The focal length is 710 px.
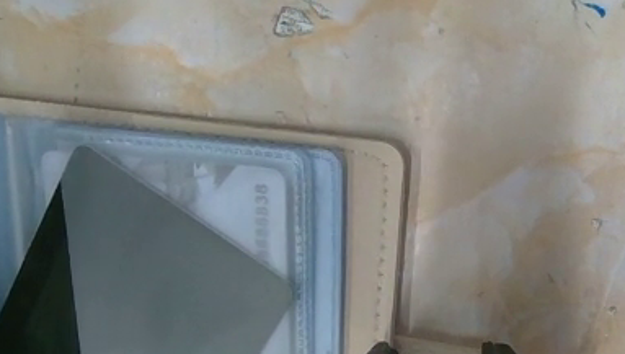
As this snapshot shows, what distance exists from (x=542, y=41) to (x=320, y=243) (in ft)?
0.20

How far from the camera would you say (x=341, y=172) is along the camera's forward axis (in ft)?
0.49

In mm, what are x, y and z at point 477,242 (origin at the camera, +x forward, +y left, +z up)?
(142, -34, -13)

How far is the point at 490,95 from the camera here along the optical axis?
136mm

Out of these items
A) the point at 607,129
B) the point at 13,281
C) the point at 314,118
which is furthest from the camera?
the point at 13,281

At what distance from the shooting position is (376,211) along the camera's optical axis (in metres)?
0.15

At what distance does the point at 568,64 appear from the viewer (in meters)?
0.13

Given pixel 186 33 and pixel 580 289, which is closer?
pixel 580 289

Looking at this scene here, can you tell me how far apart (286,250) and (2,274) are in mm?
69

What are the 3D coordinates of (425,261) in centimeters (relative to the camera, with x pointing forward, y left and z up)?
(14.7, -2.4, -1.8)

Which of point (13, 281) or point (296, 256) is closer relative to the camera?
point (296, 256)

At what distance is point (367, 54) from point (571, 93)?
0.134 feet

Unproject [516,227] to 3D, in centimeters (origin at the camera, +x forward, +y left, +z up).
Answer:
(13.9, -4.1, -1.0)

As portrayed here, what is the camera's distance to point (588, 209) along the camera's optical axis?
5.23 inches

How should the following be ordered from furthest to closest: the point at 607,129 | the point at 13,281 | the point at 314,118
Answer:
the point at 13,281 > the point at 314,118 > the point at 607,129

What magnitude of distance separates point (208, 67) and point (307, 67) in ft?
0.07

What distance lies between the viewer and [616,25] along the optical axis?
126 mm

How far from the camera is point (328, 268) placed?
15.1 centimetres

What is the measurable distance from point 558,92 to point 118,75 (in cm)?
9.2

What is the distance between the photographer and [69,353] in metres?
0.17

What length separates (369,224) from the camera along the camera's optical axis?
0.487ft

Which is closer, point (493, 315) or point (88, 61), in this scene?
point (493, 315)

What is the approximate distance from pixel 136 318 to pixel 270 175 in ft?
0.15
